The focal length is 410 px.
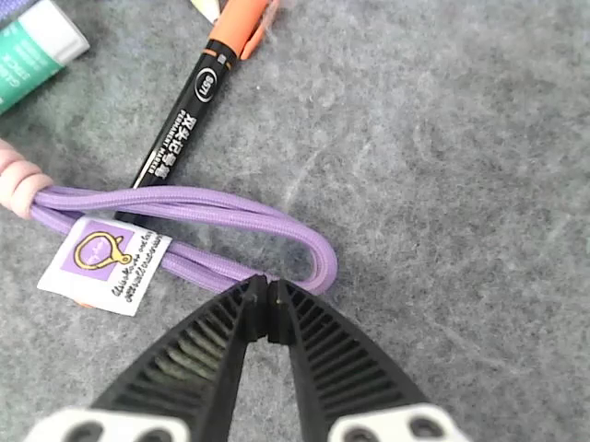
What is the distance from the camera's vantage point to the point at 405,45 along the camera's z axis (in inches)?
6.12

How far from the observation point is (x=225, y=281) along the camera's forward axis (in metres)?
0.14

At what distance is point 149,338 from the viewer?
0.14 metres

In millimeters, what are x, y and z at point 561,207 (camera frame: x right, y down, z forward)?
(89, -5, 144)

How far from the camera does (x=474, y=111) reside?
150 millimetres

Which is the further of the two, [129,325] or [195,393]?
[129,325]

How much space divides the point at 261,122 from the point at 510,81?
0.09 m

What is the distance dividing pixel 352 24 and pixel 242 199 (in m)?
0.08

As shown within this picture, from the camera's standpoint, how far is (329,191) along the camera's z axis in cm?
14.9

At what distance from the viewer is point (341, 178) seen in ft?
0.49

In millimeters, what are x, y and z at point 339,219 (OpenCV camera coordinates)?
(13, -1, 147)

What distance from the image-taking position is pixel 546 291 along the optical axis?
140 mm

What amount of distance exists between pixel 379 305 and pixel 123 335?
0.09m

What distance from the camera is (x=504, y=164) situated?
147mm

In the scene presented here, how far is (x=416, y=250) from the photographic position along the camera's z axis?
0.472 feet

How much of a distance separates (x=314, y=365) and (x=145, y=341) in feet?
0.26

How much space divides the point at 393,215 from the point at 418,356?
4.8cm

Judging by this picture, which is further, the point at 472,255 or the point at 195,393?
the point at 472,255

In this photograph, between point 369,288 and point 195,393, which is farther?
point 369,288

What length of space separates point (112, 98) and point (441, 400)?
159 millimetres

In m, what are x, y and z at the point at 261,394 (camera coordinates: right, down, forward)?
(-0.014, 0.058, 0.140)
